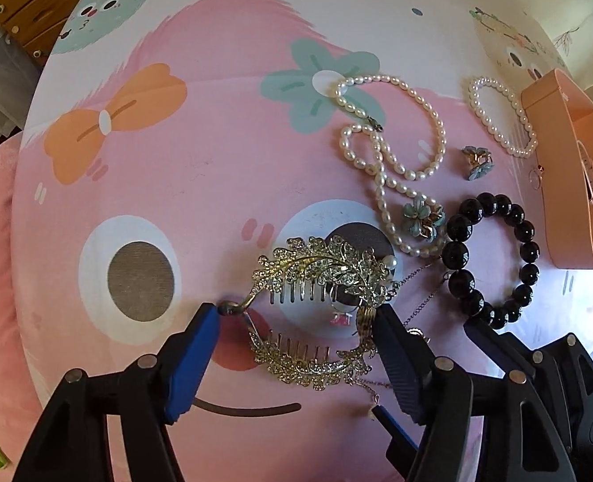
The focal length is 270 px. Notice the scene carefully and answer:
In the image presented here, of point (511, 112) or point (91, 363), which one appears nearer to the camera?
point (91, 363)

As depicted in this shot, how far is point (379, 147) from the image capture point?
0.138 metres

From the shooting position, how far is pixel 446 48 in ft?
0.502

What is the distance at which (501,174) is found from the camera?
147 mm

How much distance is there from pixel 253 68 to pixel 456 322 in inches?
7.50

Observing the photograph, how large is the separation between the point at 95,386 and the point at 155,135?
12.6 centimetres

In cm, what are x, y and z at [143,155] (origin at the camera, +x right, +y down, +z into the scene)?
(-8.3, -4.7, 12.7)

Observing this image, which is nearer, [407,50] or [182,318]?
[182,318]

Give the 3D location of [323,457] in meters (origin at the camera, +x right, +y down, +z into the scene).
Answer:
(0.016, 0.128, 0.123)

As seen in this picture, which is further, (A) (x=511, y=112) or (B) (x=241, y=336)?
(A) (x=511, y=112)

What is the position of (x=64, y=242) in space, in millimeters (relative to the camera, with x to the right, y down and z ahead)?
(-138, 1, 118)

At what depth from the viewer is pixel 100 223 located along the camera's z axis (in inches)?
4.80

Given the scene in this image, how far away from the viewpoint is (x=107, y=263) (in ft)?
0.397

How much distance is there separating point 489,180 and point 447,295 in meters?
0.084

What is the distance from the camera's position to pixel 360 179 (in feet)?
0.447

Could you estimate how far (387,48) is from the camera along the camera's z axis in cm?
14.6

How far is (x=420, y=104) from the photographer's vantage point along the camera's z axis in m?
0.144

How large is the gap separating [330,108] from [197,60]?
88 millimetres

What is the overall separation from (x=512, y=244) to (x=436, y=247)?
0.233 feet

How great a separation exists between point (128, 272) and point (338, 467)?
167mm

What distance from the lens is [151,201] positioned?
126 millimetres
